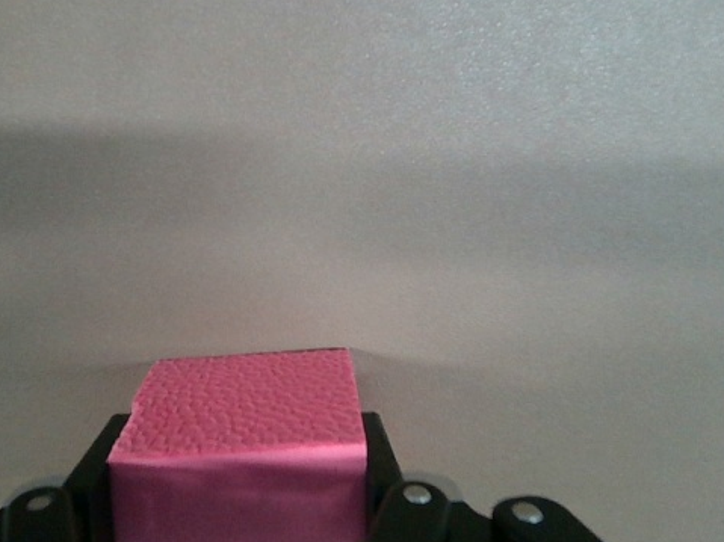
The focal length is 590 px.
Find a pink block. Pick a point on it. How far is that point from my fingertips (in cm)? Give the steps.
Where the fingertips would meet: at (246, 435), depth ≈ 16.4 cm
Pink block: at (239, 453), depth ≈ 13.0 cm
Ahead = object depth - fingertip depth = 13.0 - 16.4 = -3.4 cm
Right of the fingertips ≈ 0.1 cm
Down from the fingertips ≈ -0.8 cm
Distance = √(ahead² + right² + down²) = √((-3.4)² + 0.1² + (-0.8)²) = 3.5 cm
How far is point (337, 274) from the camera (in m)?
0.17
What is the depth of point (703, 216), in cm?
17.2
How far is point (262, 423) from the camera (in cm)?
14.2
